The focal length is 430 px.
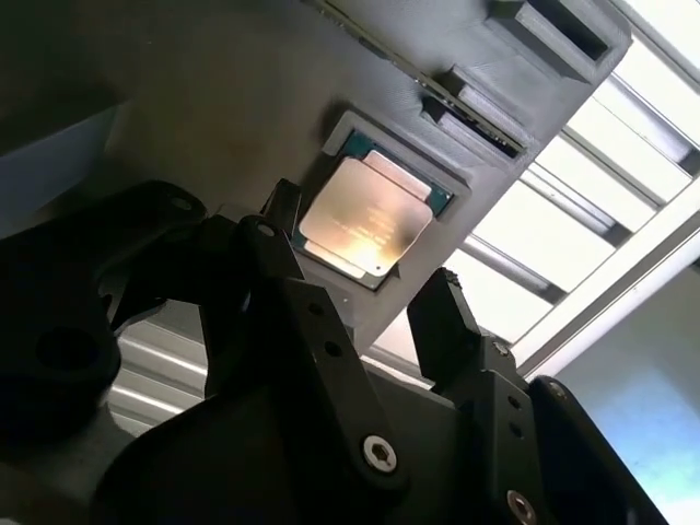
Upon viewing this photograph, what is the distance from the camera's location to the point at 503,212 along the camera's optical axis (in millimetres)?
191

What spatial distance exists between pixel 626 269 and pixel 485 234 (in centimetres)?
7.5

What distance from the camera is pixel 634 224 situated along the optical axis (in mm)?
196

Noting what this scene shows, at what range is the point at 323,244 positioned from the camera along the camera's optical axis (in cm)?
17.3

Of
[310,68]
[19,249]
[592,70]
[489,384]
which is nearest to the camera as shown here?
[19,249]

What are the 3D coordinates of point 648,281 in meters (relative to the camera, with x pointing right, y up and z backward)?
(0.146, -0.010, -0.209)

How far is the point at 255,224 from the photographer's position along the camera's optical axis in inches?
4.49

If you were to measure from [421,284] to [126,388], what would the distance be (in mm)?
177

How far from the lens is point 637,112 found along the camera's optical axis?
0.169 meters

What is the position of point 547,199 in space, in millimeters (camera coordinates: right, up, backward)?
(87, 27, -188)

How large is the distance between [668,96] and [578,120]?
3.5cm

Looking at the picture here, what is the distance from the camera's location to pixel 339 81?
155 mm

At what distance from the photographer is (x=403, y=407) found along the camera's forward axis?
0.272 ft

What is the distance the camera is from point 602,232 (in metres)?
0.198

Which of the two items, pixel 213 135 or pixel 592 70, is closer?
pixel 592 70

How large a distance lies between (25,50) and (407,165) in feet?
0.455

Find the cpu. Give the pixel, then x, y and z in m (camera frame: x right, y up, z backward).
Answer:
[366, 219], at (0.007, 0.016, -0.167)

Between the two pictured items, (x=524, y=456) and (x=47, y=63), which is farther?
(x=47, y=63)
